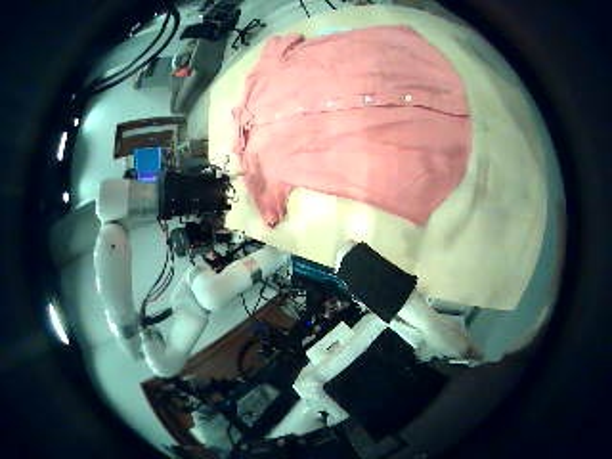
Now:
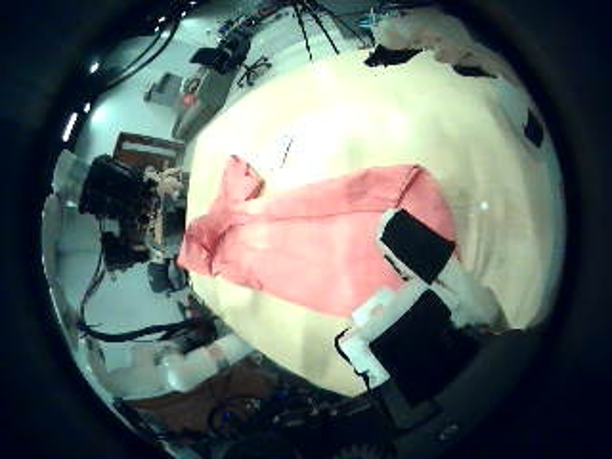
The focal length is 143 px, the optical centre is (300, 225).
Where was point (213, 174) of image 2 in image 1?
[237, 108]
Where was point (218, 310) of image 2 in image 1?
[250, 230]
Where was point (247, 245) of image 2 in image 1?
[281, 139]
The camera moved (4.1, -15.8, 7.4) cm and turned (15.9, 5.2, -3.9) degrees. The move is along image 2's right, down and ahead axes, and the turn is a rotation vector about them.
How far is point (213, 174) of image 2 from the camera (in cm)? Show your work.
Same point in image 1: (237, 108)
Lens distortion: too large to triangulate
Depth ≈ 41.9 cm
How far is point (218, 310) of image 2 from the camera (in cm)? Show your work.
Same point in image 1: (250, 230)
Lens distortion: too large to triangulate
Depth ≈ 42.7 cm
